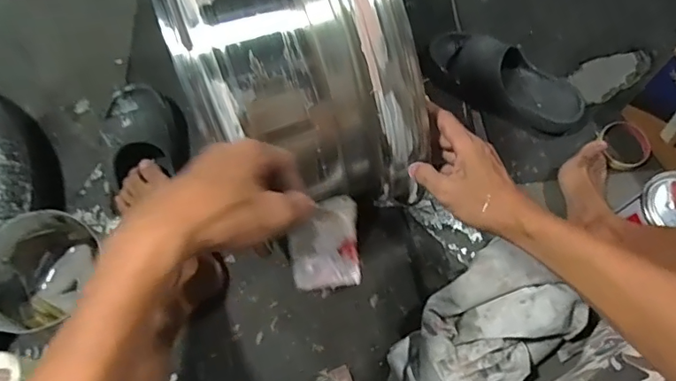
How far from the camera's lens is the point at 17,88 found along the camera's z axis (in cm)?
89.2

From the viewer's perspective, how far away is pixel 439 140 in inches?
20.10

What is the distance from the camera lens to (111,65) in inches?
35.73

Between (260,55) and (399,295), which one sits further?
(399,295)

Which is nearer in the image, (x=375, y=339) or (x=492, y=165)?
(x=492, y=165)

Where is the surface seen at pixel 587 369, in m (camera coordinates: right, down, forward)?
(0.213, 0.153, 0.421)

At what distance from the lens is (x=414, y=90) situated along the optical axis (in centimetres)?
46.0

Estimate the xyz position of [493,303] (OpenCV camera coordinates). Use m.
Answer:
(0.208, 0.150, 0.662)

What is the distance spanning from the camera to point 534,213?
1.370ft

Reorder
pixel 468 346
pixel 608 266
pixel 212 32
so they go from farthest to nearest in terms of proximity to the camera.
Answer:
pixel 468 346, pixel 212 32, pixel 608 266

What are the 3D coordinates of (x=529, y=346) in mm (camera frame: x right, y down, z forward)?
(260, 210, 672)

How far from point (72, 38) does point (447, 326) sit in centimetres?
79.7

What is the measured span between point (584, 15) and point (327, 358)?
79.7cm

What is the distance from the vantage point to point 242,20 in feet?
1.443

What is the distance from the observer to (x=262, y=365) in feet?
2.393

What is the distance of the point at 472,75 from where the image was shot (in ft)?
2.672

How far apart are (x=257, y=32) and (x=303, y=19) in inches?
1.79

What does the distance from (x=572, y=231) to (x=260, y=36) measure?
1.017ft

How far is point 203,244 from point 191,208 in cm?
2.2

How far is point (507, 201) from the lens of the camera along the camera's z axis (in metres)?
0.431

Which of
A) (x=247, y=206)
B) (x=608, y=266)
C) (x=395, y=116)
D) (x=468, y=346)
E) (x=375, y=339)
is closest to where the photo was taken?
(x=247, y=206)

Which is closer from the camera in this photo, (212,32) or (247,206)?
(247,206)

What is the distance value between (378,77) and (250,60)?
0.117 metres
